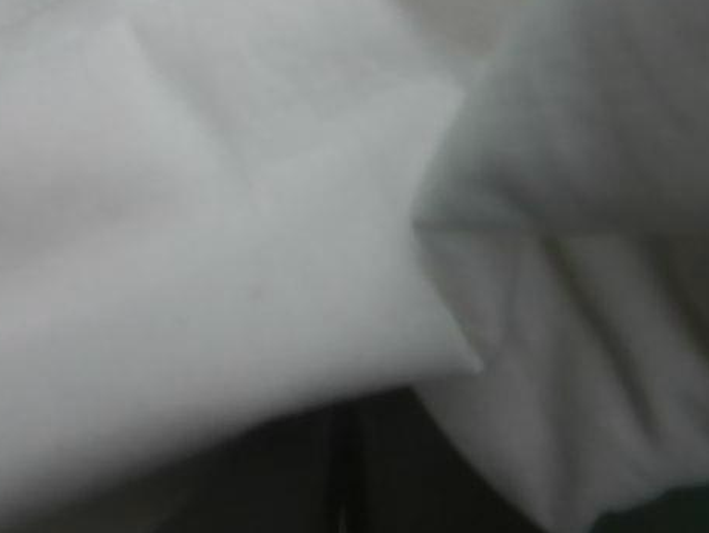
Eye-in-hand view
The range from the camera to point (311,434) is 8.9 cm.
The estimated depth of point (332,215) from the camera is 11.0 cm.
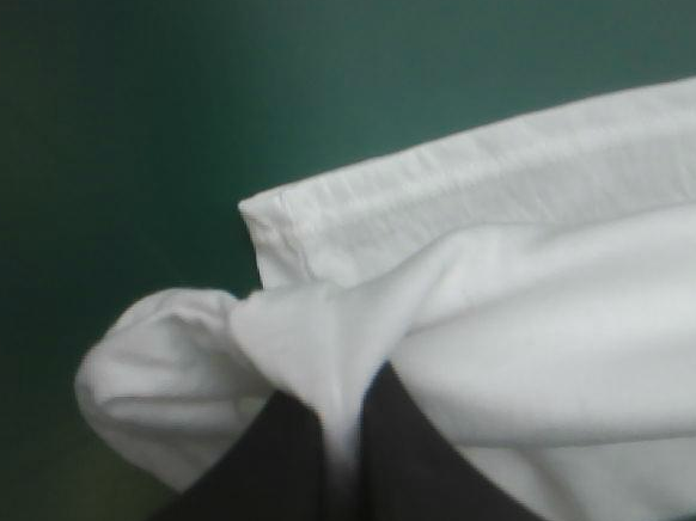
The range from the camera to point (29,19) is 23.0 cm.
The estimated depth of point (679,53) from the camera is 22.3 cm.
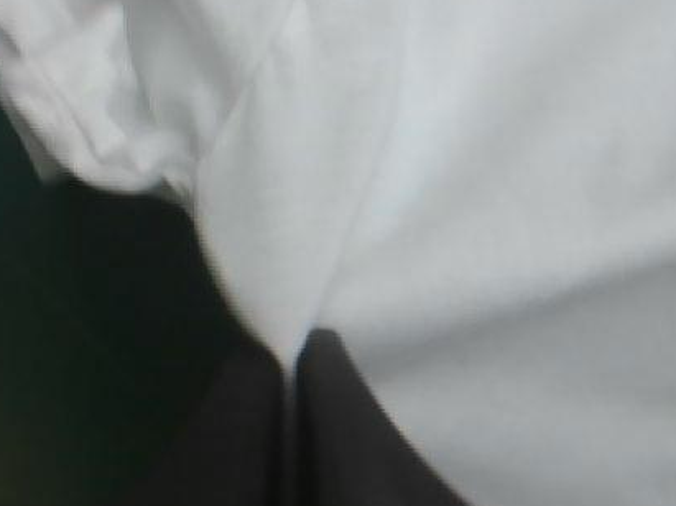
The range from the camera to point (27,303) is 23.9 cm.
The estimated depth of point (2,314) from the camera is 23.9 cm.
